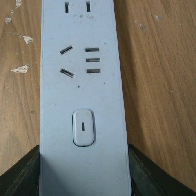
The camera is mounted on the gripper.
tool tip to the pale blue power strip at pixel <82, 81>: 43 millimeters
